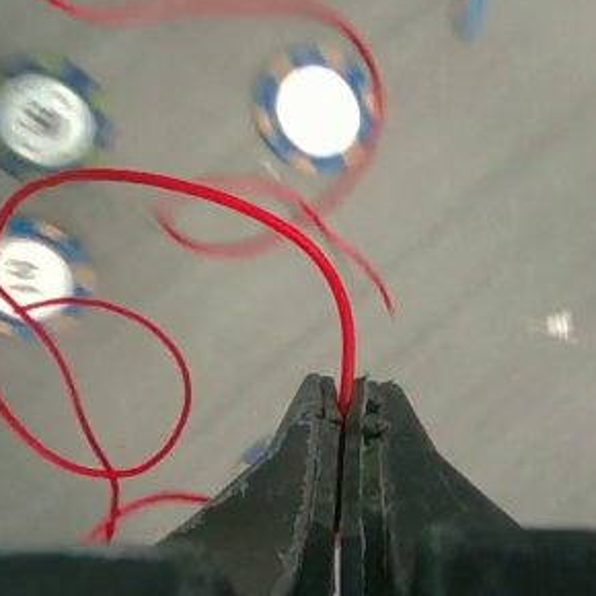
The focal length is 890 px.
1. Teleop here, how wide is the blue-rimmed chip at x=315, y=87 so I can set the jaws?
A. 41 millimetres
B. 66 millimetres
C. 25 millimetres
A.
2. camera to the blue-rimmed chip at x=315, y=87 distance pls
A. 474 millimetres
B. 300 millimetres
B.
